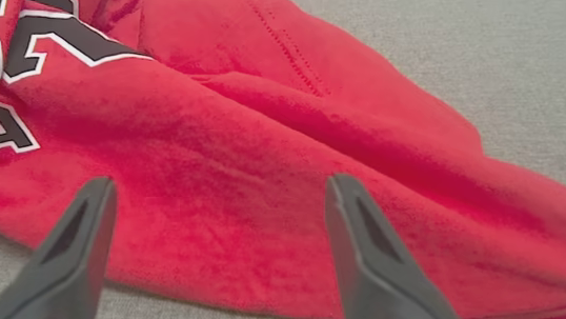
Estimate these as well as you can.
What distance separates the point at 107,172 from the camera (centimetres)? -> The camera is 19.3 centimetres from the point at 107,172.
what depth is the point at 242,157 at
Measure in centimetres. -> Approximately 16.9 centimetres.
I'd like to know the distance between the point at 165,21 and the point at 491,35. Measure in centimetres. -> It's about 17.5 centimetres.
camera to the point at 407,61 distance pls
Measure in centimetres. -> About 27.5 centimetres from the camera.
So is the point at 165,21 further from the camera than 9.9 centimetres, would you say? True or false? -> True.
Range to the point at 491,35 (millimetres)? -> I'd estimate 290 millimetres.
